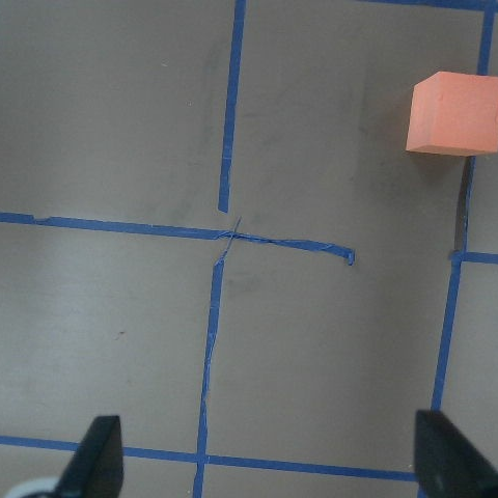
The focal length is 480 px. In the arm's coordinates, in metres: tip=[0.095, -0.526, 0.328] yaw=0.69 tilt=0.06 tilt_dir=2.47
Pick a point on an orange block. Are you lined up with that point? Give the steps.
Orange block: at (457, 108)
Where the gripper would land: (248, 291)
Gap right in the picture: about 0.179 m
Gap up in the picture: about 0.163 m
Picture right, in the arm's axes = (cos(yaw), sin(yaw)) = (cos(0.69), sin(0.69)) = (0.771, 0.637)
Picture up, in the arm's axes = (-sin(yaw), cos(yaw)) = (-0.637, 0.771)
Move = gap right * picture right + gap up * picture up = 0.179 * (0.771, 0.637) + 0.163 * (-0.637, 0.771) = (0.034, 0.240) m
Goal = tip + move = (0.095, -0.526) + (0.034, 0.240) = (0.129, -0.286) m
Distance to move = sqrt(0.034^2 + 0.240^2) = 0.242 m
Lined up (within 0.02 m)? 0.242 >= 0.02, so no
